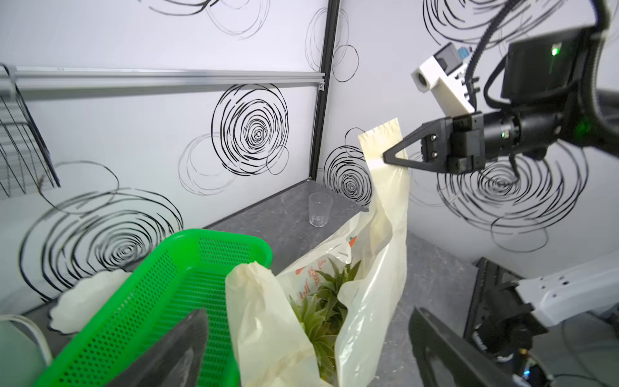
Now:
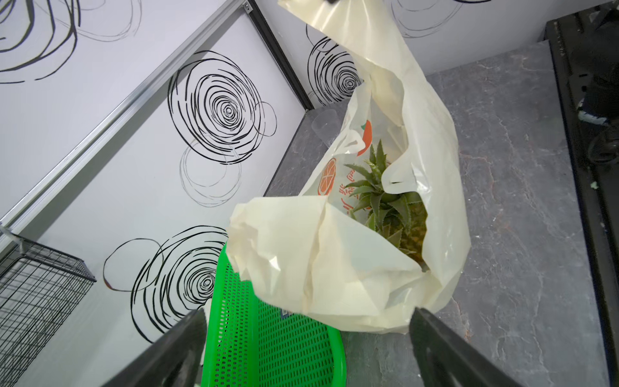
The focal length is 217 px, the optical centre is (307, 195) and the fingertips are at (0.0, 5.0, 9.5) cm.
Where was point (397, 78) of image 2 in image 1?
[391, 230]
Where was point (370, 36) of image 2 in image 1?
[393, 198]
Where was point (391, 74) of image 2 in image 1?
[390, 225]
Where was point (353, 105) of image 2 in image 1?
[354, 222]
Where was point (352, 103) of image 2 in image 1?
[354, 220]
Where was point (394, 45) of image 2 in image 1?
[401, 211]
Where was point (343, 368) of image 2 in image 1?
out of view
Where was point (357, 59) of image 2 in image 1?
[377, 201]
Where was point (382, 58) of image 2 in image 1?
[391, 213]
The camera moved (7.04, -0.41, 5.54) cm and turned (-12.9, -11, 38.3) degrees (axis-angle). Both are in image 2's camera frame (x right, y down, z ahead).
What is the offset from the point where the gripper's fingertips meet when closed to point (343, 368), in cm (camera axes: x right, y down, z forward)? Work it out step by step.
In image 1: out of view, so can't triangulate
Depth ≈ 27.7 cm
Right of the camera ≈ 4.6 cm
Down from the camera ≈ 20.7 cm
From the fingertips = (right, down, depth) − fingertips = (4.6, 20.7, 27.7) − (0.0, 5.0, 9.5) = (4.6, 15.7, 18.2) cm
If I closed now, would that point be between the fingertips? no
